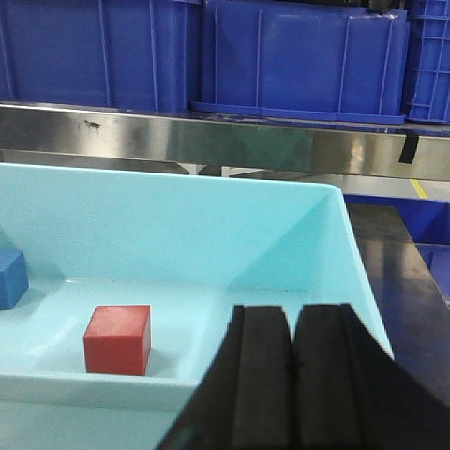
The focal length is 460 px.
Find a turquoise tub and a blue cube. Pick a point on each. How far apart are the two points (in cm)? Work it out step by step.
Turquoise tub: at (207, 234), depth ≈ 38.8 cm
Blue cube: at (6, 278), depth ≈ 34.7 cm
Gap across the image ≈ 14.5 cm
Depth gap = 38.8 − 34.7 = 4.1 cm
Distance = √(gap across the image² + depth gap²) = √(14.5² + 4.1²) = 15.1 cm
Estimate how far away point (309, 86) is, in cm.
75.7
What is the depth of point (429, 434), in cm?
6.8
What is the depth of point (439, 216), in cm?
141.1
